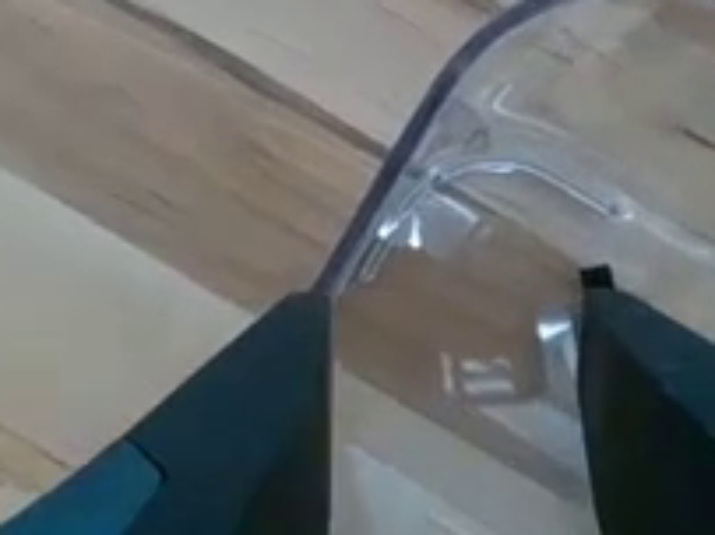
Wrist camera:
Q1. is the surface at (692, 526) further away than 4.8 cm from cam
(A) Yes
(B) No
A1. A

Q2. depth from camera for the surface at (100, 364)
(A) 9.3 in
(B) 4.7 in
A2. A

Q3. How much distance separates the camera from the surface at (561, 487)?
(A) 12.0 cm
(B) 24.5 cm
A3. B

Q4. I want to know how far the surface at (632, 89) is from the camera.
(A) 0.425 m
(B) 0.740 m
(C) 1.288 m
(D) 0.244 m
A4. D

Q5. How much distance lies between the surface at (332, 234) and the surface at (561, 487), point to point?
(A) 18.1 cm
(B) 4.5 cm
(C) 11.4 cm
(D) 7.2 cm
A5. D

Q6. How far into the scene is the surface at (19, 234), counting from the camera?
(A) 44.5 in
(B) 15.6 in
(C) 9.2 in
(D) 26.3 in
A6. C

